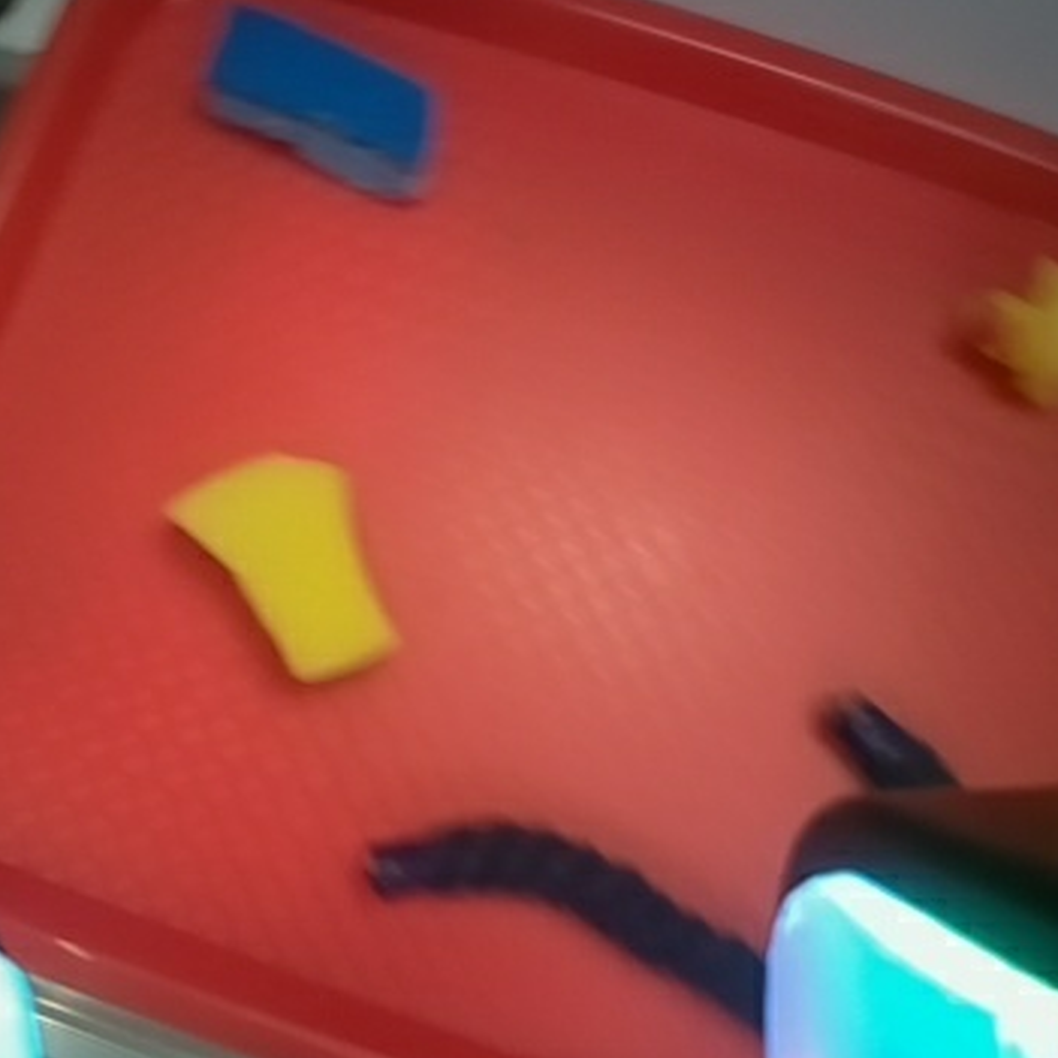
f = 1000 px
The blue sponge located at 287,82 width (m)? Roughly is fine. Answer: 0.03
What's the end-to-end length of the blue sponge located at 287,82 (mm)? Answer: 67
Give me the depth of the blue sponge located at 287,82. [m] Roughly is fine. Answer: 0.27
